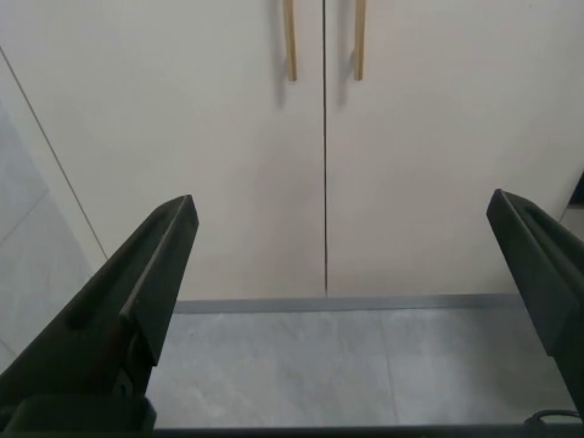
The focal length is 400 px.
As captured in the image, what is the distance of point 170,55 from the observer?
0.47m

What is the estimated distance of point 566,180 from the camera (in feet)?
1.81

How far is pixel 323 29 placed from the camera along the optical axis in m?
0.45

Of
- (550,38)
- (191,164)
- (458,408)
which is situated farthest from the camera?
(458,408)

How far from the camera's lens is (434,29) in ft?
1.43

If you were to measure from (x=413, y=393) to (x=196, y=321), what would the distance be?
45.8cm

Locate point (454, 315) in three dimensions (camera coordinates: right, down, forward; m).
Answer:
(0.343, 0.205, 0.804)

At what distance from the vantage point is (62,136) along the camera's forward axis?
0.54m

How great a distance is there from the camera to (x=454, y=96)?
1.590 ft

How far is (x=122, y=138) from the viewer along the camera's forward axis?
21.26 inches

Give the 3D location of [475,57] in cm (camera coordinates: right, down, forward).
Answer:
(21.8, -19.2, 45.3)

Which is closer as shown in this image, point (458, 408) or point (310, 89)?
point (310, 89)

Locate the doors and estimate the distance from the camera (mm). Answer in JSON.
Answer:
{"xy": [329, 122], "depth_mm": 517}

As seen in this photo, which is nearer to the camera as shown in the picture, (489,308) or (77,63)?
(77,63)

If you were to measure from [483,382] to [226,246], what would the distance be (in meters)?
0.54

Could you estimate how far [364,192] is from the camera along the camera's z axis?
1.924 feet

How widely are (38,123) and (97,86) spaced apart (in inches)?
4.24

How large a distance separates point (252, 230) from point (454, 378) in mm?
474
